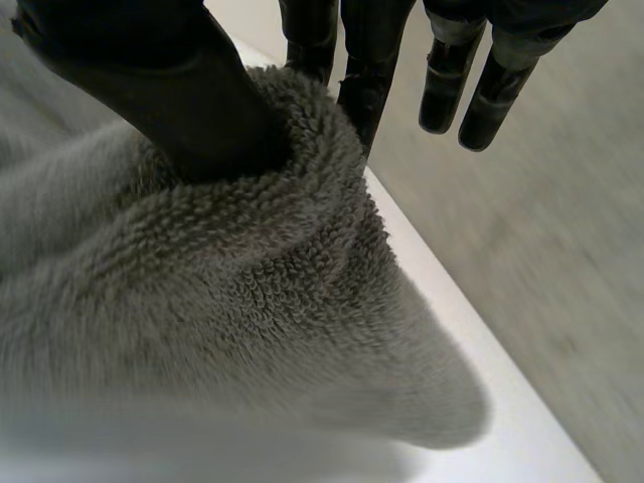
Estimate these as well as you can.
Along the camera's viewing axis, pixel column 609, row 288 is 51 cm out.
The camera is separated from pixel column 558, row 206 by 56 cm.
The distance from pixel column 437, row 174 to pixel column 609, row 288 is 30 cm.
